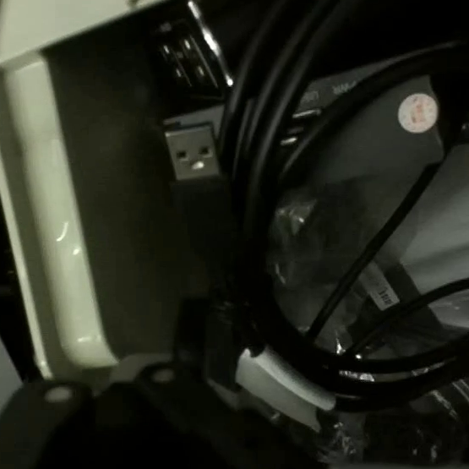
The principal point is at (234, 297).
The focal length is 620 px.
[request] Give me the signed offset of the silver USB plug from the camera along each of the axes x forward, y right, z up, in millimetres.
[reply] (175, -11, 41)
